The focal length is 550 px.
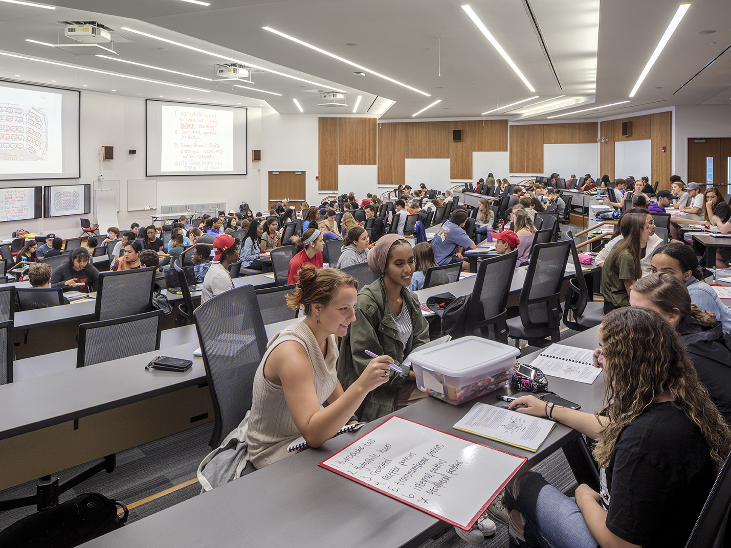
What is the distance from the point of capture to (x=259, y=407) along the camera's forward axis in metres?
1.95

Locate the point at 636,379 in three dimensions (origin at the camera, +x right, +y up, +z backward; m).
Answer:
(0.73, -0.28, -1.49)

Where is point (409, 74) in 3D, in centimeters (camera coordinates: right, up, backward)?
(92, 420, -1152)

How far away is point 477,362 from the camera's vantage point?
6.71ft

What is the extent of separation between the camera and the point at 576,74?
37.8ft

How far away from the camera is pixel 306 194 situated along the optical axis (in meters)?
22.0

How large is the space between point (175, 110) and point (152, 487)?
17.7m

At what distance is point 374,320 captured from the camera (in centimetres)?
258

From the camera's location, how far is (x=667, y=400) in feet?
4.80

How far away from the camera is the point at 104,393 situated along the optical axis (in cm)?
238

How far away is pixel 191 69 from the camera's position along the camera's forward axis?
1287 cm

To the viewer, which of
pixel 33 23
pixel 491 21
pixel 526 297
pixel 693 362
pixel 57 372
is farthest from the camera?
pixel 33 23

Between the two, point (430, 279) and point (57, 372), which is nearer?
point (57, 372)

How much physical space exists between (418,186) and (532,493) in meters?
21.2

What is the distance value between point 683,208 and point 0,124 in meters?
16.0

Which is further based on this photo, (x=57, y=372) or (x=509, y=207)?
(x=509, y=207)

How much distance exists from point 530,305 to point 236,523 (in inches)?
133

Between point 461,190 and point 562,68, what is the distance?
10062 mm

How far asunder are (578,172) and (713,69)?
35.7ft

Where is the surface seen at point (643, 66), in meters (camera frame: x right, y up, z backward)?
(4.84, 3.62, -9.61)

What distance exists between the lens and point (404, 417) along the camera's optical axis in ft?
6.28

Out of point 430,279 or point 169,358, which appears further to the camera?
point 430,279

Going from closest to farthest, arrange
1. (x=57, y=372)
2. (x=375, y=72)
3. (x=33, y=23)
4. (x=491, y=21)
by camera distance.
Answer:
1. (x=57, y=372)
2. (x=491, y=21)
3. (x=33, y=23)
4. (x=375, y=72)
